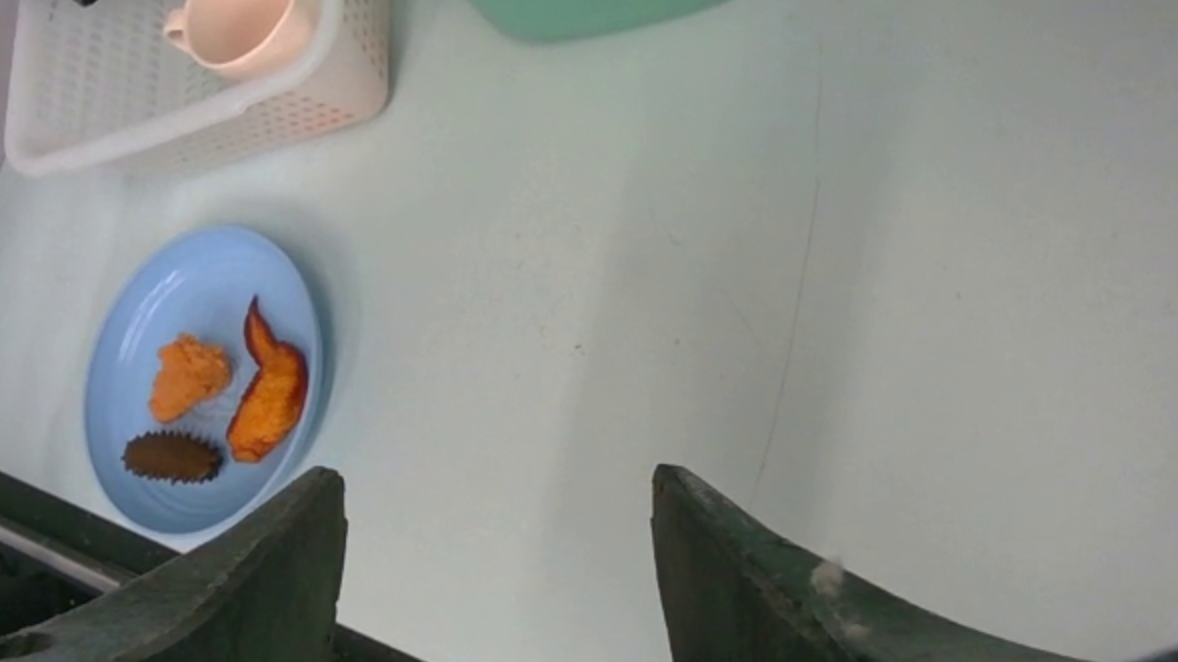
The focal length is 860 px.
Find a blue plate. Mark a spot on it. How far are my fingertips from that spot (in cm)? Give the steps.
Where the fingertips would meet: pixel (498, 484), depth ≈ 14.9 cm
Blue plate: pixel (221, 271), depth ≈ 56.8 cm
Forward = object depth - fingertip depth = 56.8 - 14.9 = 41.9 cm
Right of the fingertips ≈ -18.5 cm
Down from the fingertips ≈ -9.3 cm
Total distance = √(forward² + right² + down²) = √(41.9² + (-18.5)² + (-9.3)²) = 46.7 cm
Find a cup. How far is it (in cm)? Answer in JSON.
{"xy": [243, 27], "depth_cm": 51.4}
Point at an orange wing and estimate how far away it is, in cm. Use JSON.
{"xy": [273, 403], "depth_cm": 50.9}
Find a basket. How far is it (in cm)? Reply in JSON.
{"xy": [115, 103], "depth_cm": 60.5}
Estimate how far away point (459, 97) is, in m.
0.52
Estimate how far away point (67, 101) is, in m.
0.57
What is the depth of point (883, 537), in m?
0.37
